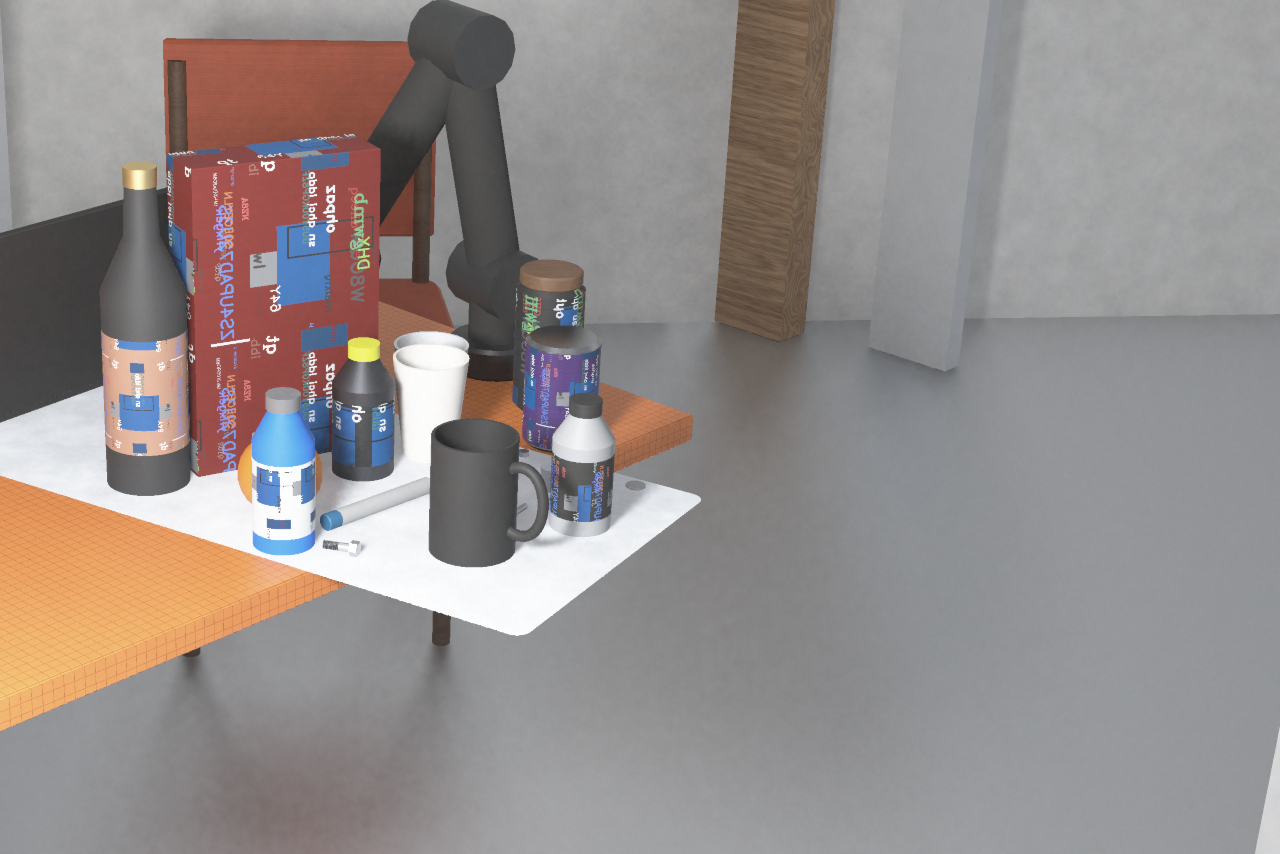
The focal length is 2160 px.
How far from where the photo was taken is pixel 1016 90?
15.483 ft

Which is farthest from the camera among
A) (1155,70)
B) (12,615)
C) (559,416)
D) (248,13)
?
(1155,70)

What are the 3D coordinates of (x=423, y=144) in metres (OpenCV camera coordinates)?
(-0.220, -0.287, 2.197)

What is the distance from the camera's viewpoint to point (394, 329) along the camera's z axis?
95.29 inches

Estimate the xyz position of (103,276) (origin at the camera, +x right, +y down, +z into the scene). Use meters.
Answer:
(-0.531, -0.149, 2.138)

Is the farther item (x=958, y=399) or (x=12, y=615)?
(x=958, y=399)

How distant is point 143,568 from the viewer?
6.047ft

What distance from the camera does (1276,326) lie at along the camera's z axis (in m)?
4.986

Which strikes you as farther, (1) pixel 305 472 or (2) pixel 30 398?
(2) pixel 30 398

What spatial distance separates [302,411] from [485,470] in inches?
11.39

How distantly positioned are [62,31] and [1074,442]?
7.071ft

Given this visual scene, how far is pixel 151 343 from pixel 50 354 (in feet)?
0.823

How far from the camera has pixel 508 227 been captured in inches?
88.41

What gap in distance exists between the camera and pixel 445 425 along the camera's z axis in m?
1.894

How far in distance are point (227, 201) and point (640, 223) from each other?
2762 mm

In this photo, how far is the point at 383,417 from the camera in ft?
6.622

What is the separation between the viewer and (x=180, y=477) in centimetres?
199.0
